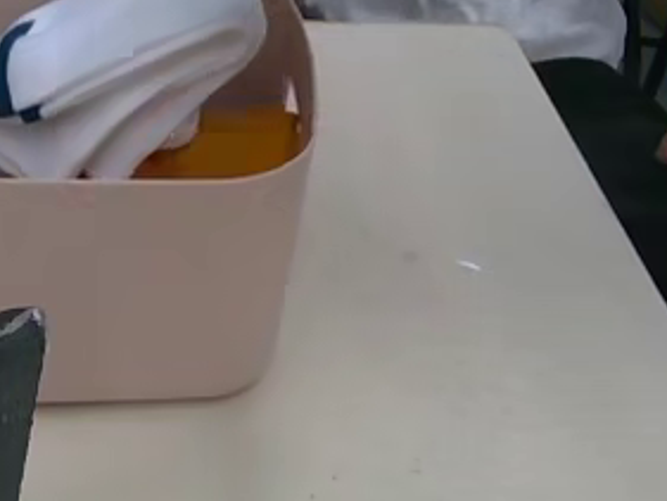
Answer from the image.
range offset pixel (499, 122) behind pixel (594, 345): 14.3 cm
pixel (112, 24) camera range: 30.2 cm
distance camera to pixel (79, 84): 29.5 cm
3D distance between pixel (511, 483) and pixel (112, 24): 19.7 cm
